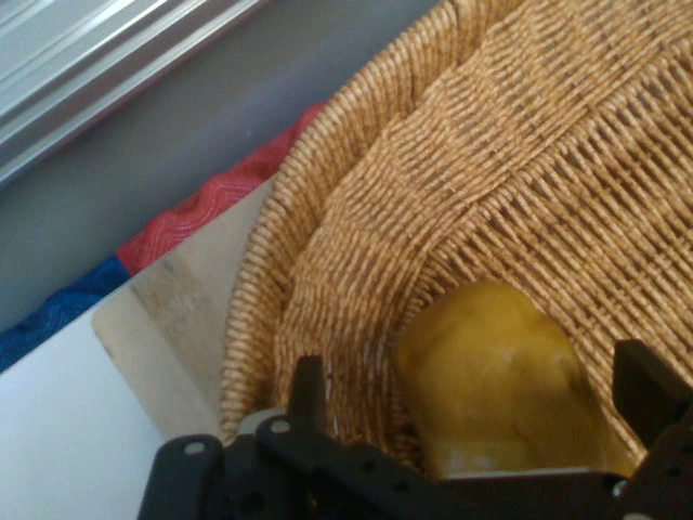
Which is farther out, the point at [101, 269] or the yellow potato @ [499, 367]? The point at [101, 269], by depth.
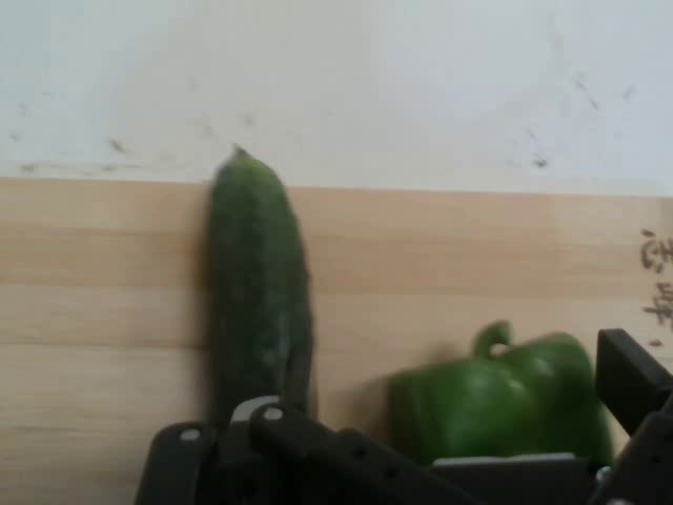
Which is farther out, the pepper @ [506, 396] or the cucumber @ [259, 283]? The cucumber, by depth.
